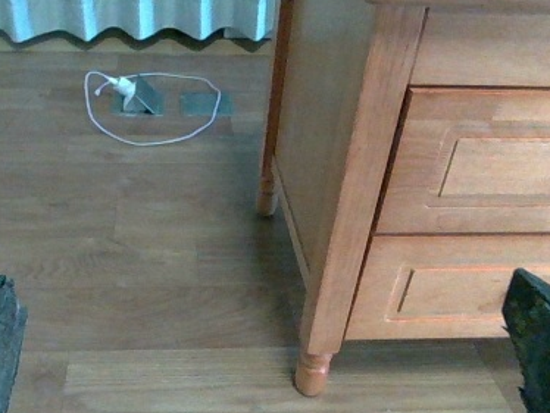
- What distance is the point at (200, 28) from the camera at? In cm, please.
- about 148.0 centimeters
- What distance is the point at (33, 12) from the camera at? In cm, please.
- about 140.0 centimeters
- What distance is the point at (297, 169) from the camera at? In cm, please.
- about 72.8 centimeters
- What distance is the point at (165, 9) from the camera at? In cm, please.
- about 146.0 centimeters
